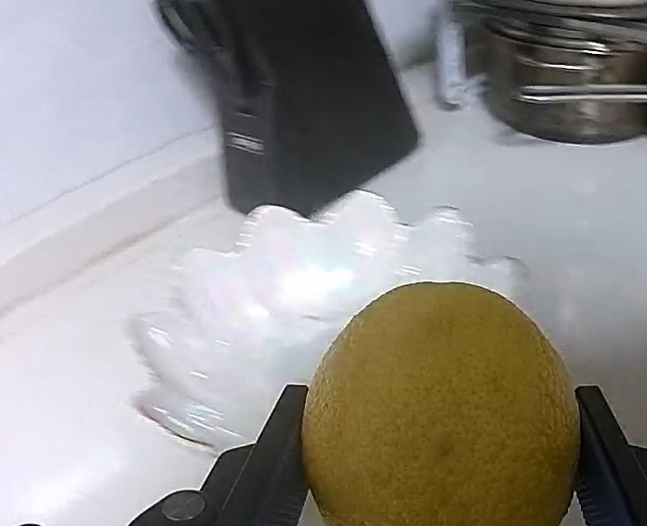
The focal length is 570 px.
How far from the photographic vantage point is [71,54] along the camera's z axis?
39.8 centimetres

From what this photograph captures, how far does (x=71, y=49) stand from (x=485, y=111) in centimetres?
41.9

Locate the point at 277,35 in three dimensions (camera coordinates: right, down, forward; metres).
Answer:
(-0.036, -0.154, 0.372)

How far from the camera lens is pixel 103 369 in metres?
0.362

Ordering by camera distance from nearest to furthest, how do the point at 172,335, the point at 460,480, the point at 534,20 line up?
the point at 460,480, the point at 172,335, the point at 534,20

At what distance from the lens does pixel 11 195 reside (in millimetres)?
416

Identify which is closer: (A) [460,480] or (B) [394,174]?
(A) [460,480]

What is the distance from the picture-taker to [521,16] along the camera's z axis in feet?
1.526

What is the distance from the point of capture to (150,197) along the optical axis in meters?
0.480

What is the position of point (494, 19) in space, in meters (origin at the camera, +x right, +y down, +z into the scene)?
(0.155, -0.234, 0.494)

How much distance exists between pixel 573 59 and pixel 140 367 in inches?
16.76

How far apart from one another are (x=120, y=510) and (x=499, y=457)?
0.834 feet

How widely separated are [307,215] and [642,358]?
279 millimetres

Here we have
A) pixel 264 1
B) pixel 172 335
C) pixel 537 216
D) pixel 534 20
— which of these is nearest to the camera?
pixel 172 335

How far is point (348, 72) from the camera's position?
42.8 cm

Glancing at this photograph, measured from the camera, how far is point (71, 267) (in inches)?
18.01

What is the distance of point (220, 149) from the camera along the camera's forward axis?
502mm

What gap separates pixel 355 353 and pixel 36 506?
0.279 metres

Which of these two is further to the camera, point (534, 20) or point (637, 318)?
point (534, 20)

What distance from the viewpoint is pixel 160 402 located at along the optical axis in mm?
261

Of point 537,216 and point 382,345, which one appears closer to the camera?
point 382,345

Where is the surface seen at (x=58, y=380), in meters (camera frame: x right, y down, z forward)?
(-0.187, 0.080, 0.361)

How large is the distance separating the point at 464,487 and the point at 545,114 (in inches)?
19.04
